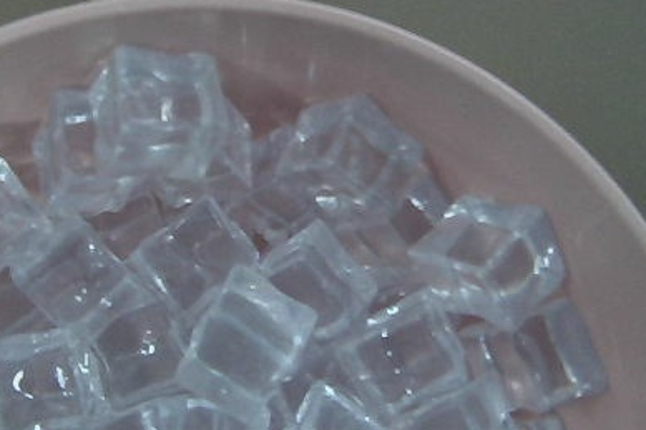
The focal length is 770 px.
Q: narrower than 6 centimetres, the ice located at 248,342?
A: yes
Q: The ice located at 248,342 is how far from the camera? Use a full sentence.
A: The estimated depth of the ice located at 248,342 from the camera is 18.1 centimetres.
